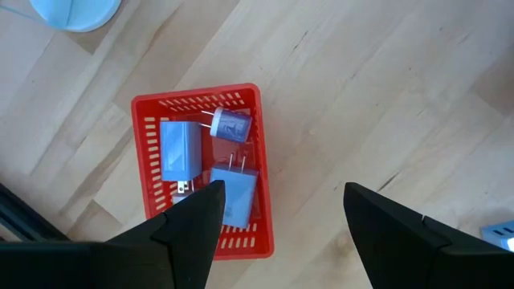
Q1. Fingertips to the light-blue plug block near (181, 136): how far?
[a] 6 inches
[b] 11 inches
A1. a

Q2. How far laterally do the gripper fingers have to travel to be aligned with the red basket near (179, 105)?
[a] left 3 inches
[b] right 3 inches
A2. a

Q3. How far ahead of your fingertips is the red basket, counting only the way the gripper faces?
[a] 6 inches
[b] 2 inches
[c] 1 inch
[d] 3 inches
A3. a

